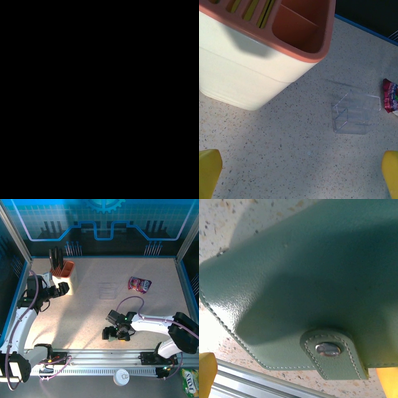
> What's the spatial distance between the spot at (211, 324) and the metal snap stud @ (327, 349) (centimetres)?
9.8
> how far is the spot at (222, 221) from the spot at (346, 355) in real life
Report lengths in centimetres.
8.5
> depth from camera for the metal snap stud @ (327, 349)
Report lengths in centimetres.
6.7
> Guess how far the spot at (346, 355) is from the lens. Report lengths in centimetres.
6.8
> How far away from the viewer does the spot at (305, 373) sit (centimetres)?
12.0
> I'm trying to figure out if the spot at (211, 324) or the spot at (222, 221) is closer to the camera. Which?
spot at (222, 221)
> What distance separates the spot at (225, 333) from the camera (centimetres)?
12.4
